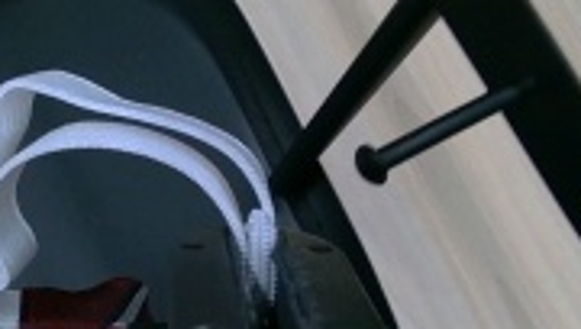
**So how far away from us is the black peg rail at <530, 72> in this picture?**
~6.2 inches

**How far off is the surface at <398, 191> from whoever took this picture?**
~14.0 inches

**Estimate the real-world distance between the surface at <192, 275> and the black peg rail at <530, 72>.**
~3.8 inches

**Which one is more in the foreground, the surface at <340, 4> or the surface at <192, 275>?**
The surface at <192, 275>

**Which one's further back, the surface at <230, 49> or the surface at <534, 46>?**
The surface at <230, 49>

